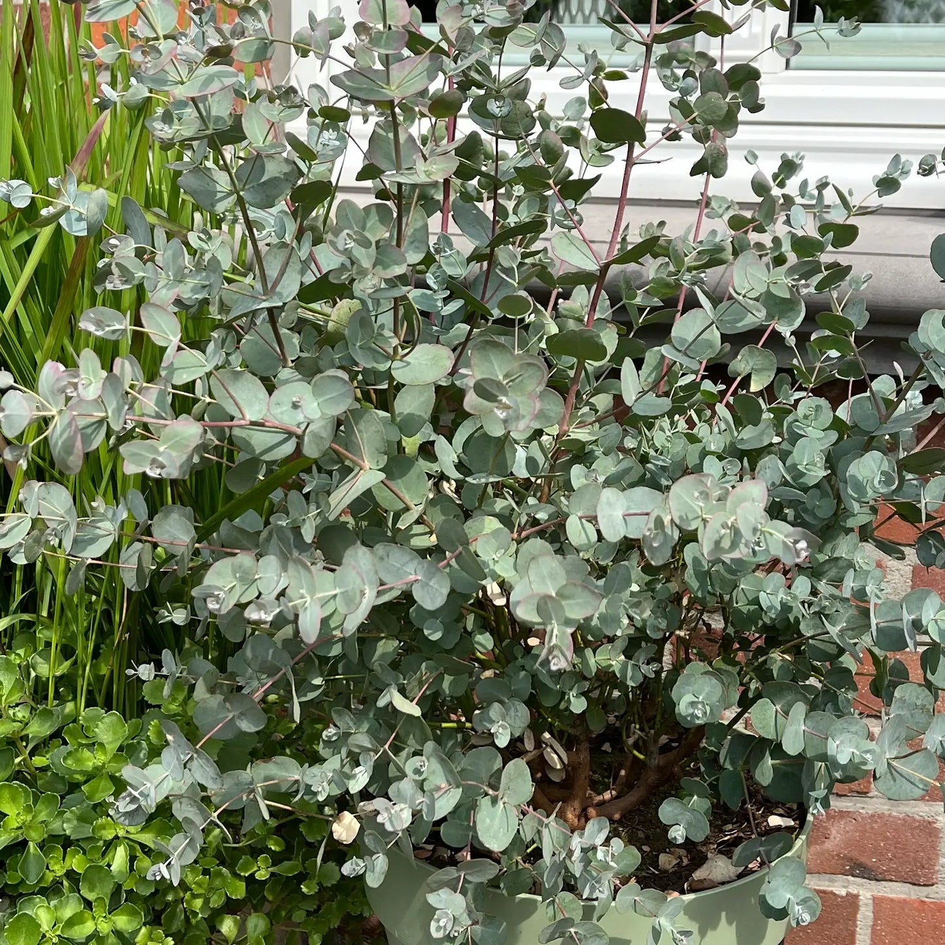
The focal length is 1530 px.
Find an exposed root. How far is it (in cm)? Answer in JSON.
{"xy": [651, 777], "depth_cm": 174.9}
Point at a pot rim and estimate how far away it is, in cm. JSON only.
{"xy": [688, 898], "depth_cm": 157.1}
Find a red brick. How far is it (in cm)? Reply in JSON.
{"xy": [875, 847], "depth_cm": 218.2}
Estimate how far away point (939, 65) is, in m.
2.468
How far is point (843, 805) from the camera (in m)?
2.179
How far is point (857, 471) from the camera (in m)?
1.464
